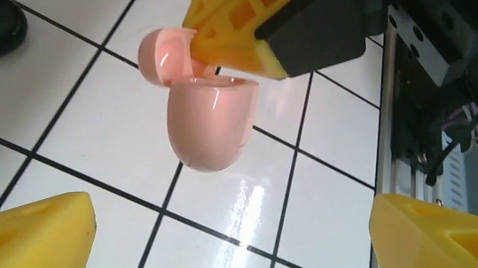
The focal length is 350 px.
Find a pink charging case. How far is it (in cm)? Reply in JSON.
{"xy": [210, 107], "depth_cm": 10.3}
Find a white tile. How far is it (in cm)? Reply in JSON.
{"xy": [325, 239], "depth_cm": 31.0}
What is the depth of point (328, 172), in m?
0.34
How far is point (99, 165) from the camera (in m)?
0.26
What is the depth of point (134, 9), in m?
0.32
